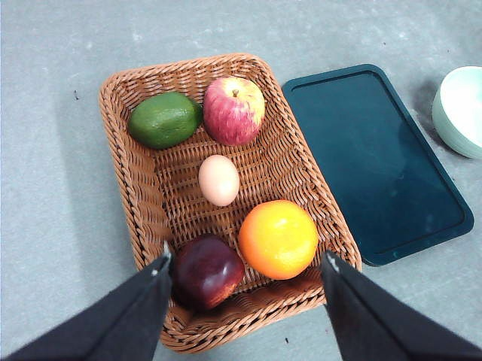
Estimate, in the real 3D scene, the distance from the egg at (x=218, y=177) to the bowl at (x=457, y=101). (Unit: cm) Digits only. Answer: 39.1
